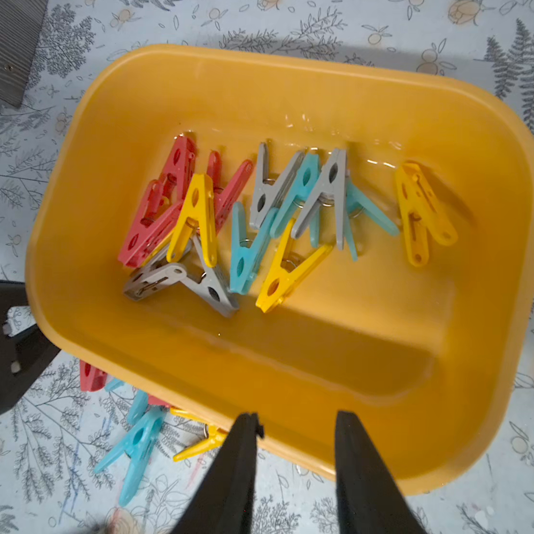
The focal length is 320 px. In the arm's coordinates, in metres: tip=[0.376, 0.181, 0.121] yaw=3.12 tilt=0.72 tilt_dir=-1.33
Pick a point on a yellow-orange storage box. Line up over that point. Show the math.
Yellow-orange storage box: at (337, 358)
Going straight down, the gripper lands at: (336, 379)
Offset right in the picture ≈ 0.002 m
Offset up in the picture ≈ 0.012 m
Picture right, in the arm's axes = (cos(yaw), sin(yaw)) = (cos(3.12), sin(3.12)) = (-1.000, 0.022)
Picture up, in the arm's axes = (-sin(yaw), cos(yaw)) = (-0.022, -1.000)
Move = offset right × picture right + offset up × picture up = 0.002 × (-1.000, 0.022) + 0.012 × (-0.022, -1.000) = (-0.002, -0.012) m
New position = tip + move = (0.376, 0.181) + (-0.002, -0.012) = (0.374, 0.169) m
Distance to move = √((-0.002)² + (-0.012)²) = 0.012 m
Lined up already (within 0.02 m)? 0.012 < 0.02, so yes
